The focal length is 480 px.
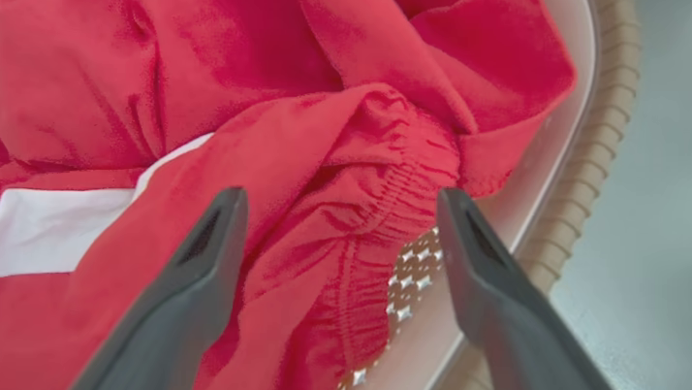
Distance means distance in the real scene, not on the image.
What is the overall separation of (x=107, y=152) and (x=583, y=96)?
155mm

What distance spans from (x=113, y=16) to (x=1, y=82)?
4.9cm

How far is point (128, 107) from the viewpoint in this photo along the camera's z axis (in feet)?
0.50

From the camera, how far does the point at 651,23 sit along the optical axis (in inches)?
12.67

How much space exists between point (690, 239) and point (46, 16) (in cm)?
36.2

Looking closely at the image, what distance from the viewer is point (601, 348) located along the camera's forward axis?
0.905ft

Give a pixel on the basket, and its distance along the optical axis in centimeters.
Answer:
(598, 86), 13.6 centimeters

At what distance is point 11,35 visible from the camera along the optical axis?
0.15 metres

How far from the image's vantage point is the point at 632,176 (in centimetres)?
29.4

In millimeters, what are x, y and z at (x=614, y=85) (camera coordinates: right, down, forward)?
(75, -30, 132)

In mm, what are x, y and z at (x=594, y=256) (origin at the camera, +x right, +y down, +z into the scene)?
(144, 35, 280)

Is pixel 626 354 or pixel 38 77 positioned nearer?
pixel 38 77

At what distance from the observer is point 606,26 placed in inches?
5.52

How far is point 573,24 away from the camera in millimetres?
147

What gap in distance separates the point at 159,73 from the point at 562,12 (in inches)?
5.25

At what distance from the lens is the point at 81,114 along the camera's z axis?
0.16 m
